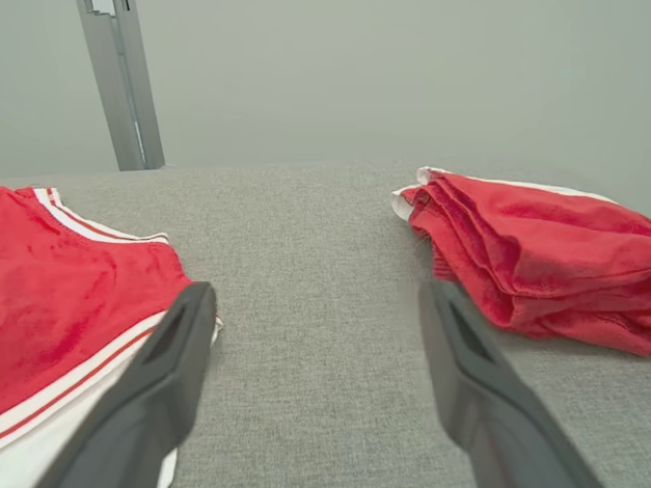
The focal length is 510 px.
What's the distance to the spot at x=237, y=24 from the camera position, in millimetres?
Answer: 710 mm
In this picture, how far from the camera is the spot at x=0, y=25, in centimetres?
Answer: 66.7 cm
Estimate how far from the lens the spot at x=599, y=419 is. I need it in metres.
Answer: 0.237 m
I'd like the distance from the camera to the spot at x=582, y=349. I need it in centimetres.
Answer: 27.2 cm
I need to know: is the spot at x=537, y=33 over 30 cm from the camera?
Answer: yep
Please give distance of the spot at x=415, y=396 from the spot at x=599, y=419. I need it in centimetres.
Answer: 8.3 cm
